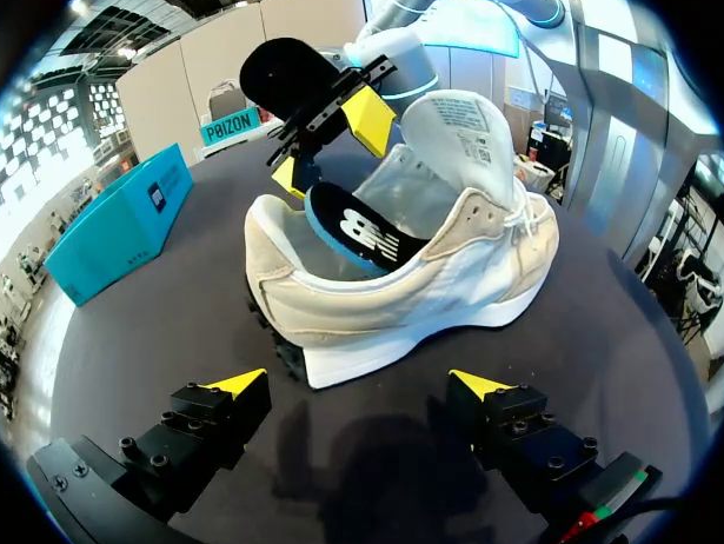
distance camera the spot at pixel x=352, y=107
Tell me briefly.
The depth is 0.113 meters.
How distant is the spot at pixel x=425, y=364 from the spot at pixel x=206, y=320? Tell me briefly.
That's roughly 0.211 meters.
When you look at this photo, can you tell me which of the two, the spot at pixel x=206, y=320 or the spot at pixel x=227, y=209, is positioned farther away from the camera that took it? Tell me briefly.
I'd go with the spot at pixel x=227, y=209.
